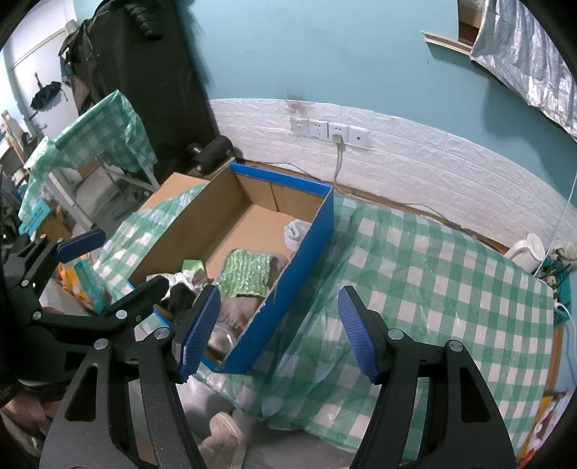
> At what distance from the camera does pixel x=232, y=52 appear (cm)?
71 centimeters
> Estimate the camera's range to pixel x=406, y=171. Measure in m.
0.74 meters
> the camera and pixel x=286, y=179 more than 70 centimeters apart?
No
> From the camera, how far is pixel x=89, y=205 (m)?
1.42 meters
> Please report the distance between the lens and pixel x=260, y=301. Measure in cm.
30 centimeters
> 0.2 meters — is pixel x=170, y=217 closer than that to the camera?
No
